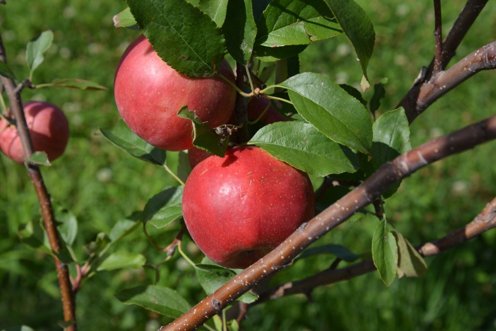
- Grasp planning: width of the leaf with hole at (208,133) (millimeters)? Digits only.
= 20
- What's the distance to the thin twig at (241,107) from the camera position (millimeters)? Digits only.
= 468
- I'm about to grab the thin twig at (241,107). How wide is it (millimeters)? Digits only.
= 6
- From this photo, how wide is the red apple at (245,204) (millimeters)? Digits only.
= 75
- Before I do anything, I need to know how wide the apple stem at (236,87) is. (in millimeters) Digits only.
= 2
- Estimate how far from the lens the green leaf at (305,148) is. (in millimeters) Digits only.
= 450
